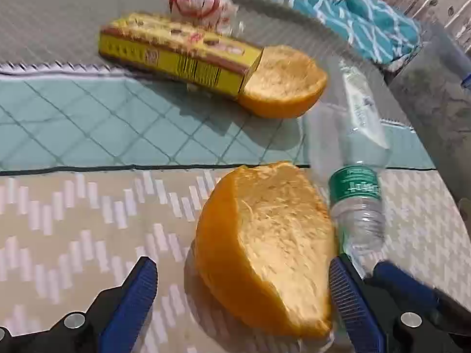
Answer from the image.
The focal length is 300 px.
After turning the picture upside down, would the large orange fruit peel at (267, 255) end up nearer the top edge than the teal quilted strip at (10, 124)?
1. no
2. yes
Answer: 2.
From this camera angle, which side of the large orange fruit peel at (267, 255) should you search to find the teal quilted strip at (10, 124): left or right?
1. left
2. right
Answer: 1.
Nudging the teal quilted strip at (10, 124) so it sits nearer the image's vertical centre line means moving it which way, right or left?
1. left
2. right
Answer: 2.
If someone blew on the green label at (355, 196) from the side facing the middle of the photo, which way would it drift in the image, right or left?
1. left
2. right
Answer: 2.
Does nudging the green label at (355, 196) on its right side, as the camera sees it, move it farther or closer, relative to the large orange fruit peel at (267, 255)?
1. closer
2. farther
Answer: 1.
